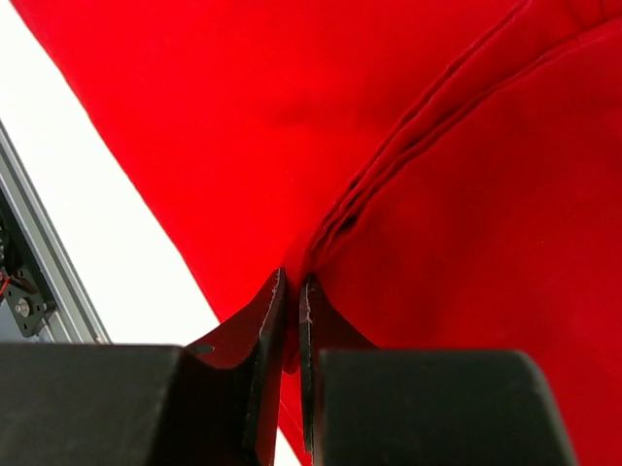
Tell me how far into the scene the spot at pixel (228, 316) sits, measured from the camera. Give it in mm. Return JSON.
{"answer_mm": 236}
If I drew a straight line from the spot at pixel (309, 211) to the spot at pixel (553, 29), how long would it be (mm)? Return JSON.
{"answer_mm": 122}
Please report the distance between the lens and the spot at pixel (347, 52). Give it in mm. Return JSON.
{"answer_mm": 171}
For this photo, is the spot at pixel (309, 211) or the spot at pixel (553, 29) closer to the camera? Return JSON.
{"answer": "spot at pixel (553, 29)"}
Is the spot at pixel (244, 50) nearer the camera than the spot at pixel (456, 83), or is it the reverse? Return JSON.
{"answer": "spot at pixel (456, 83)"}
Taking 280 mm as the threshold, is the spot at pixel (19, 167) beyond it from the camera? Return JSON.
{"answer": true}
what is distance between the spot at pixel (19, 167) and the spot at pixel (456, 83)
Give it in mm. Return JSON.
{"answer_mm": 400}
